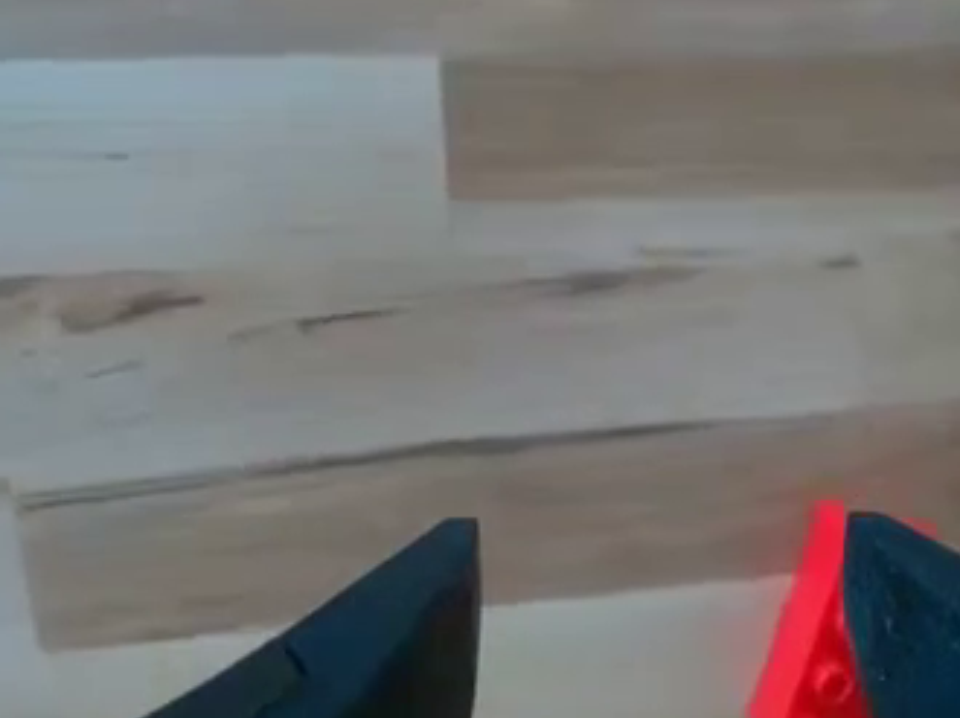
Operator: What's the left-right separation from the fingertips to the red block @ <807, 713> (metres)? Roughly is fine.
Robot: right: 0.05 metres
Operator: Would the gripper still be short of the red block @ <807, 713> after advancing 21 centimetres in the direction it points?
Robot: nope
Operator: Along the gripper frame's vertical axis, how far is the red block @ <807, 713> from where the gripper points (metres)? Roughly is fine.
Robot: down: 0.11 metres
